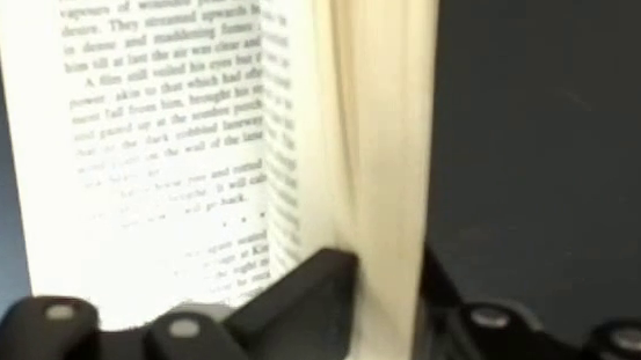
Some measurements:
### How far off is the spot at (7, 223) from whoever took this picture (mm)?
roughly 287 millimeters

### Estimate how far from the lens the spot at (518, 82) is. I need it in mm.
roughly 328 millimeters

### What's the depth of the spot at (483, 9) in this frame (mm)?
roughly 324 millimeters

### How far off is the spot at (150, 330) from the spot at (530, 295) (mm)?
roughly 238 millimeters

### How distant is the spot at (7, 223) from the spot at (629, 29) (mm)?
roughly 239 millimeters

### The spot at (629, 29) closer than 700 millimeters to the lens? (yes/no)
yes

